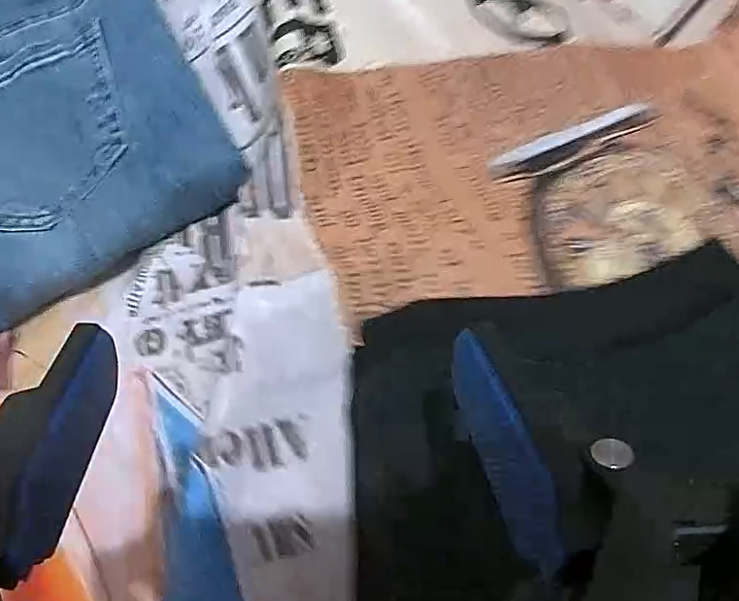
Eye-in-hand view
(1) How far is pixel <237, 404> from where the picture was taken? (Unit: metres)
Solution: 0.212 metres
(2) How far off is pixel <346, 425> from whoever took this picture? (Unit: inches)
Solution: 8.5 inches
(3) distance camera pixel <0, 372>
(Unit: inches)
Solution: 10.2 inches
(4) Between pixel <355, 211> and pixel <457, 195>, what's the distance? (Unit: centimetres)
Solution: 5.0 centimetres
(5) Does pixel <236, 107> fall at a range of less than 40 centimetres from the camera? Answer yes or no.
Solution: Yes
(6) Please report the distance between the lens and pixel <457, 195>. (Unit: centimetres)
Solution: 27.5 centimetres
